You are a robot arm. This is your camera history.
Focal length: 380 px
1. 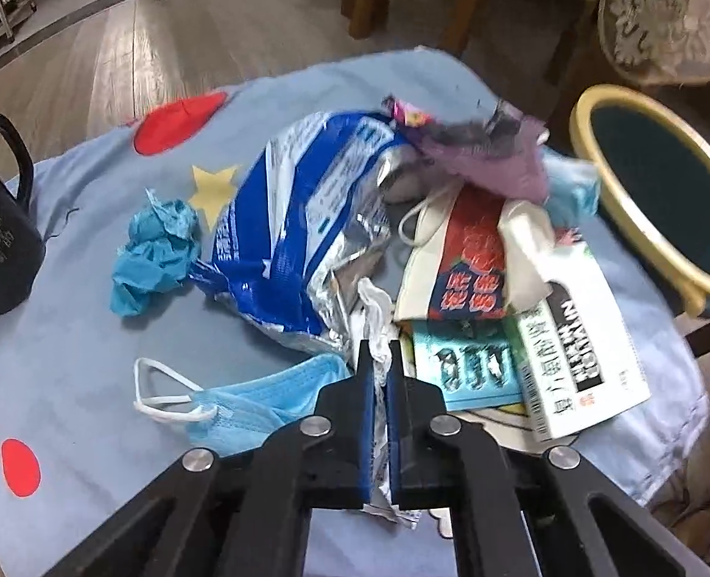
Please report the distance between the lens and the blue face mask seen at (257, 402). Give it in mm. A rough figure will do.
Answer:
146 mm
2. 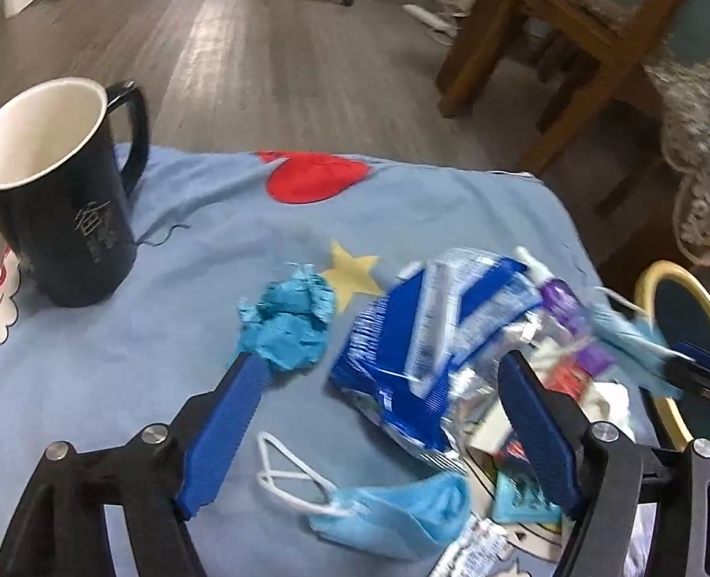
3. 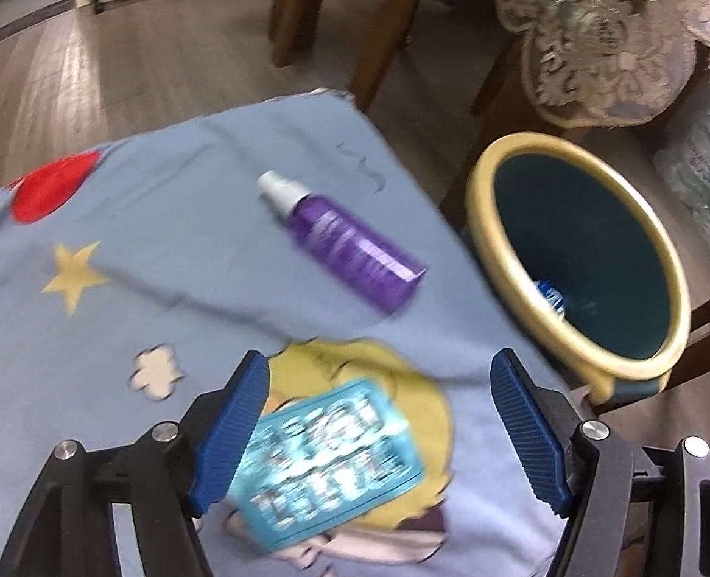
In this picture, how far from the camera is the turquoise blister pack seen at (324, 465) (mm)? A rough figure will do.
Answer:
171 mm
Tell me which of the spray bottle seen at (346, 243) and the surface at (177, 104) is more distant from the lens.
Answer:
the surface at (177, 104)
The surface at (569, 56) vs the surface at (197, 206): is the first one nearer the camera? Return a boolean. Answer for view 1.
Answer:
false
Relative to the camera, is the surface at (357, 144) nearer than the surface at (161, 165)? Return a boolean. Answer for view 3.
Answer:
false
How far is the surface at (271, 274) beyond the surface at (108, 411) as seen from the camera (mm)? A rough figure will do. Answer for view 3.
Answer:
58 mm
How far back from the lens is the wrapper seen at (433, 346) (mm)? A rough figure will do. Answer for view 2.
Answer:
197 mm
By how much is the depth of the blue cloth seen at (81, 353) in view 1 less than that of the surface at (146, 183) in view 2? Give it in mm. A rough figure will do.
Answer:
49 mm
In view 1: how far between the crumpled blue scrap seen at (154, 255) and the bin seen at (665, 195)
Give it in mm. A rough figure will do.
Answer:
432 mm
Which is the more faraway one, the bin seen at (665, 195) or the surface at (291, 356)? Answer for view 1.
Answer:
the bin seen at (665, 195)
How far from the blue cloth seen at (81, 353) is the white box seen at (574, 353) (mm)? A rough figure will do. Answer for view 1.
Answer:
278 mm
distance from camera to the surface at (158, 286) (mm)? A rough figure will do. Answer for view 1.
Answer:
184 mm
